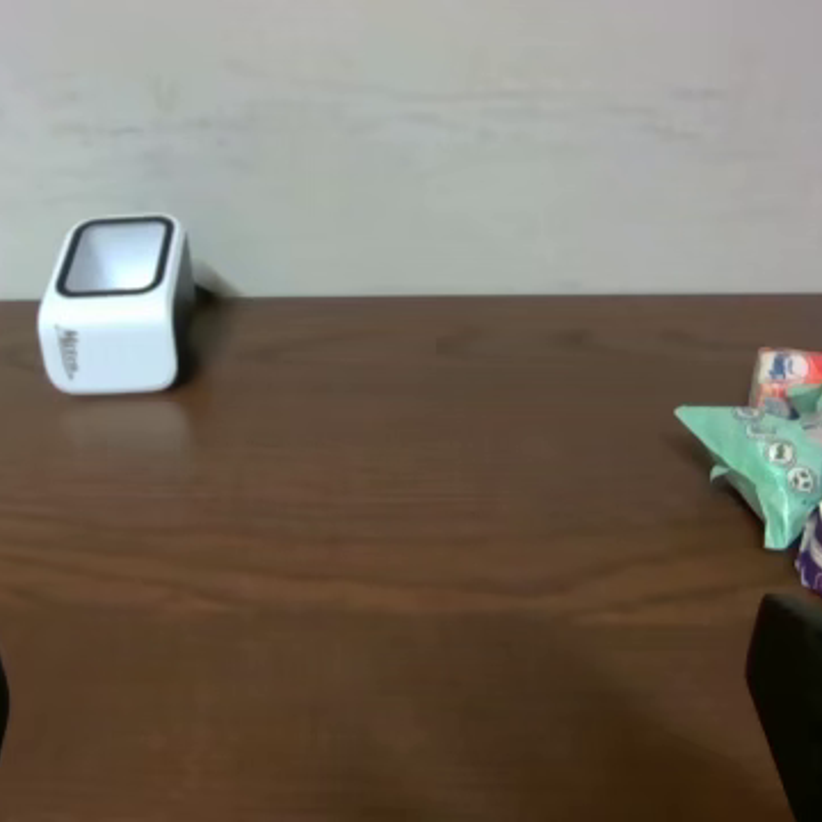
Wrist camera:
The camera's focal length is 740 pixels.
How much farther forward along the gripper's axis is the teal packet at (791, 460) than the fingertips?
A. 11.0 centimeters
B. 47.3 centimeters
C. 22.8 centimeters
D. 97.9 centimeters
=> C.
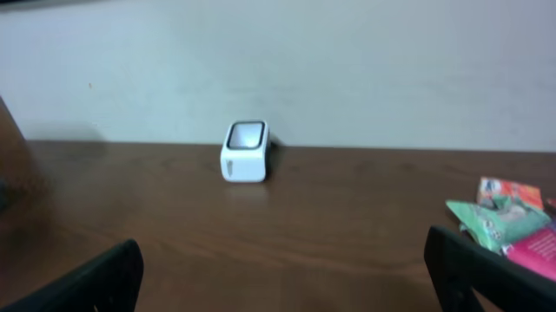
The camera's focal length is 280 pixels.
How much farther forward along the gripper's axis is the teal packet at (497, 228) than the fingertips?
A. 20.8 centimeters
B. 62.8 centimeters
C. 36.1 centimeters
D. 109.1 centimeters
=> A.
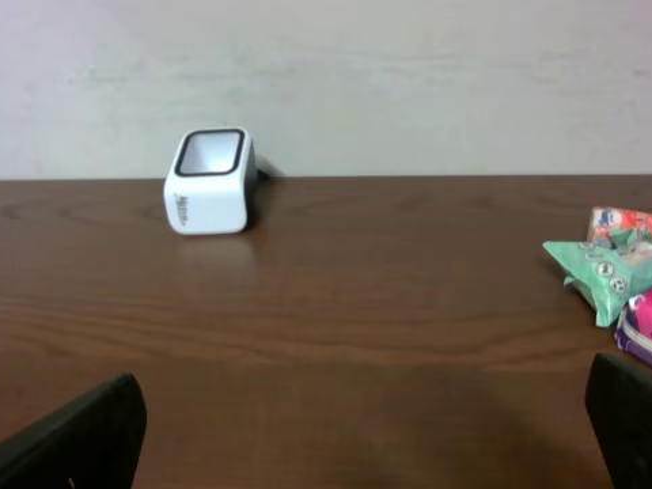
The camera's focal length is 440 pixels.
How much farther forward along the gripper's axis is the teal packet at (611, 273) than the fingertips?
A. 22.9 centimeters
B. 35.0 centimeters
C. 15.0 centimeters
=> A.
